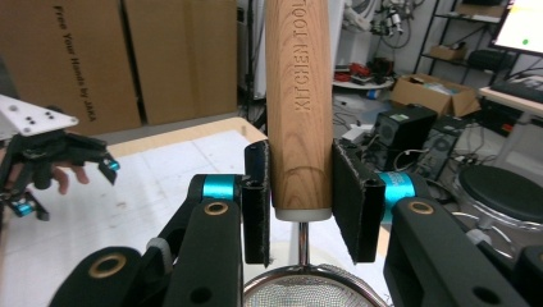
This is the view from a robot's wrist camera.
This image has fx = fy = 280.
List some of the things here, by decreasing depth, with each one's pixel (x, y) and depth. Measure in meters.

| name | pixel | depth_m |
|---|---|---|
| large brown cardboard box | [416, 88] | 2.619 |
| large brown cardboard box | [185, 50] | 2.032 |
| black computer tower | [402, 128] | 1.707 |
| black computer tower | [441, 141] | 1.683 |
| large brown cardboard box | [69, 55] | 1.669 |
| black round stool | [506, 197] | 0.984 |

